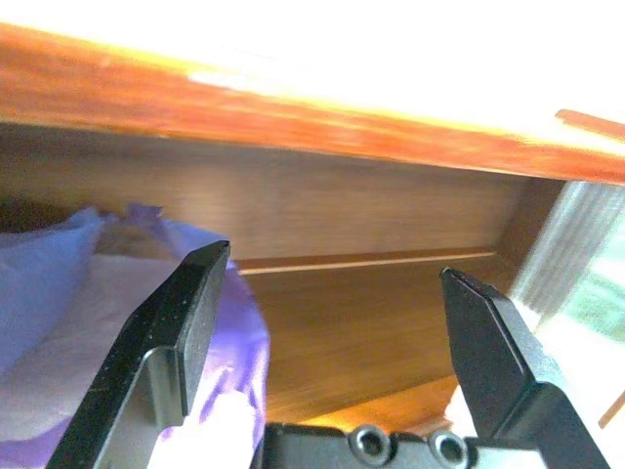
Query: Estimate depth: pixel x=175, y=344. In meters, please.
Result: It's roughly 0.071 m from the lens.
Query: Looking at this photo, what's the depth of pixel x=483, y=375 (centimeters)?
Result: The camera is 8.8 cm from pixel x=483, y=375.
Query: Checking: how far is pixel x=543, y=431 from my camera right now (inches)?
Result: Somewhere near 2.9 in.
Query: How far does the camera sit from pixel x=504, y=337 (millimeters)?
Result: Close to 81 mm.
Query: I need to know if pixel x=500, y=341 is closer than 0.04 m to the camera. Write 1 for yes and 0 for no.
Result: 0
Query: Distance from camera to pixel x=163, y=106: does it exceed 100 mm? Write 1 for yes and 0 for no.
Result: 0
